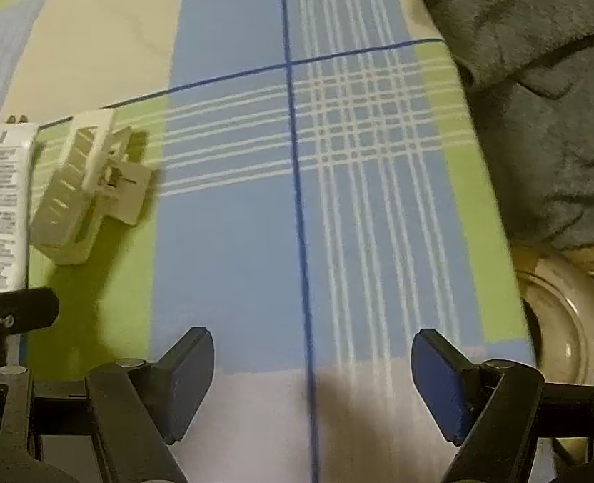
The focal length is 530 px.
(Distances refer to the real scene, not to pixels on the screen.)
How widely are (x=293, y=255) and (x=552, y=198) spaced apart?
1.304ft

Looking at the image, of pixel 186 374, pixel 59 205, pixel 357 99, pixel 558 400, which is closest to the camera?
pixel 558 400

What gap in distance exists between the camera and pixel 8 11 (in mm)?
424

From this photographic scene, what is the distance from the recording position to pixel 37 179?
0.315 metres

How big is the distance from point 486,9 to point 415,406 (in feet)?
1.533

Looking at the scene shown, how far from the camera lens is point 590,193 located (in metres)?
0.520

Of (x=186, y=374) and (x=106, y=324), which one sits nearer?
(x=186, y=374)

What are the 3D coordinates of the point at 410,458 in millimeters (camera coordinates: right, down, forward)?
(44, 86, 197)

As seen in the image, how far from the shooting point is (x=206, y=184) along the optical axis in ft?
0.916

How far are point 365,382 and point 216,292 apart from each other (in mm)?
82

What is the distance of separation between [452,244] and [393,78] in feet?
0.349

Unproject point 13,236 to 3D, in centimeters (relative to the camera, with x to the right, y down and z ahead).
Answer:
(-13.0, -0.1, 22.1)

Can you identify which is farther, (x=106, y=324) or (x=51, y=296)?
(x=106, y=324)

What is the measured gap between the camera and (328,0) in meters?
0.324

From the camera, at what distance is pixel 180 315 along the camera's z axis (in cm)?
24.8

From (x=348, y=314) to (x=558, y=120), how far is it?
456 mm

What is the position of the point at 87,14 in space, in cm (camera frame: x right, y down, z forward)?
(-17.2, -18.1, 38.2)

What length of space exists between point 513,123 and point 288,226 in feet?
1.315

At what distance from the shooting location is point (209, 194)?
0.276m

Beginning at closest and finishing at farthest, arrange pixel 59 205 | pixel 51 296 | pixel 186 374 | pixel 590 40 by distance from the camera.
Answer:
pixel 186 374 → pixel 51 296 → pixel 59 205 → pixel 590 40

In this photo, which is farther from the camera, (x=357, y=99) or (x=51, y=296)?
(x=357, y=99)

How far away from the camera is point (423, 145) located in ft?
0.854

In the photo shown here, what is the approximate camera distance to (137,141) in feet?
1.001
